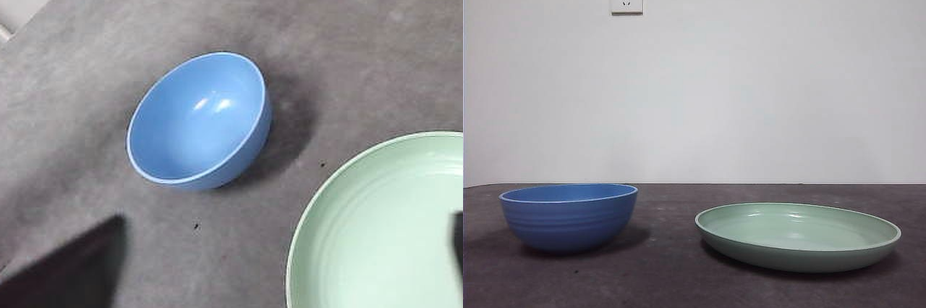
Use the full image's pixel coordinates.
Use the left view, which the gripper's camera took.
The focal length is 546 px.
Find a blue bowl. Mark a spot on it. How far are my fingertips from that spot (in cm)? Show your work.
Where the fingertips would meet: pixel (293, 230), depth ≈ 12.3 cm
Blue bowl: pixel (198, 119), depth ≈ 52.8 cm
Forward = object depth − fingertip depth = 52.8 − 12.3 = 40.5 cm
Right of the fingertips ≈ -8.8 cm
Down from the fingertips ≈ -1.0 cm
Total distance = √(forward² + right² + down²) = √(40.5² + (-8.8)² + (-1.0)²) = 41.5 cm
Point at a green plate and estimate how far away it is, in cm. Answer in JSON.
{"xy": [438, 263], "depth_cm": 37.5}
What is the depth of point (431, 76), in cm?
46.9
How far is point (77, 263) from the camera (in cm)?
9.7
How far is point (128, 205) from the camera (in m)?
0.519
